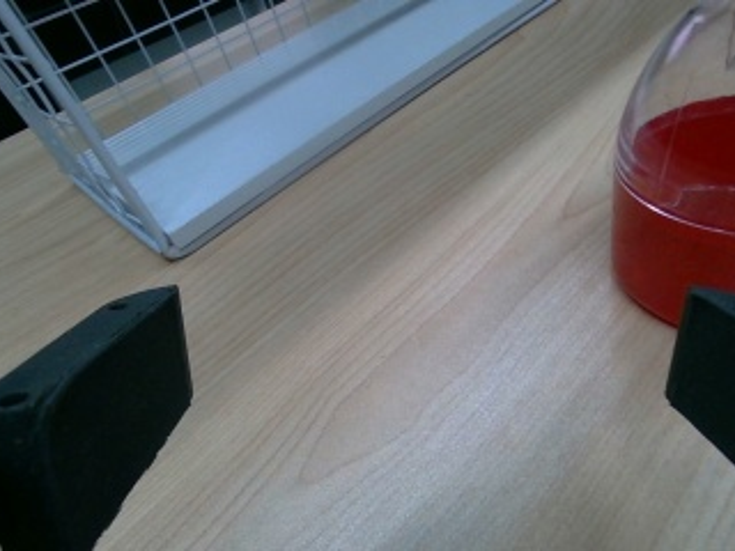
**how much farther is the point at (31,251) compared to the point at (446,361)
In centimetres, please.**
12.6

**how much farther is the point at (155,171) compared to the point at (513,210)
In centimetres, please.**
7.6

**how much farther is the point at (28,340) compared to the point at (625,214)
In centimetres, please.**
8.5

**need distance the point at (155,171) to the point at (28,340)
In centimetres, please.**
10.6

**What's the depth of the point at (283,301) in this frame? In centimetres, please.**
19.2

